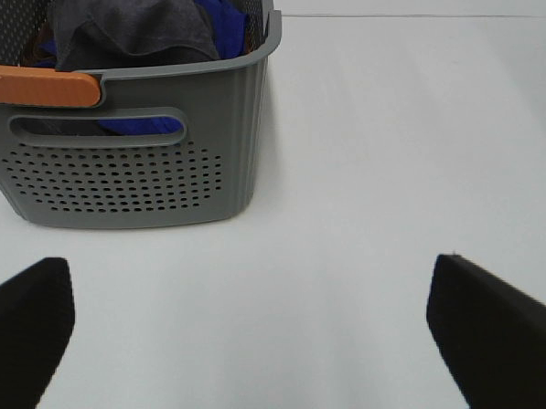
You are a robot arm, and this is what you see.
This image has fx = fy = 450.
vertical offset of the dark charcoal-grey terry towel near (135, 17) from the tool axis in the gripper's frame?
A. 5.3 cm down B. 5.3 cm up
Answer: B
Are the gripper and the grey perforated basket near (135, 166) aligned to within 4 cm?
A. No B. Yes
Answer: A
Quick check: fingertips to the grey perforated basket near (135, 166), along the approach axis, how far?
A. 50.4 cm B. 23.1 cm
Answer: B
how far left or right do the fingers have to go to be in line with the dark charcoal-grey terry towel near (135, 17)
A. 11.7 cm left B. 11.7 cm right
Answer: A
